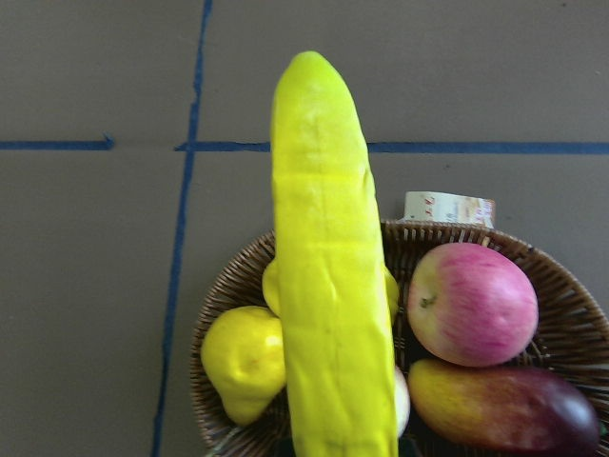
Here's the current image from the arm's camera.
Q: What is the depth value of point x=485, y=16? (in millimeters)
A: 396 millimetres
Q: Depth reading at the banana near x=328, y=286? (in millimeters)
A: 114 millimetres
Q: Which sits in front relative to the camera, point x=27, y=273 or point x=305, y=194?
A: point x=305, y=194
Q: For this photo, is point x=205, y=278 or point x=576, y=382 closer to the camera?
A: point x=576, y=382
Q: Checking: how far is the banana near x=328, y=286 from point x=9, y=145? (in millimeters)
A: 510 millimetres
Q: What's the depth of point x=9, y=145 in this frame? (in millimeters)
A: 484 millimetres
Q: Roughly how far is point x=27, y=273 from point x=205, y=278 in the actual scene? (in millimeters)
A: 197 millimetres
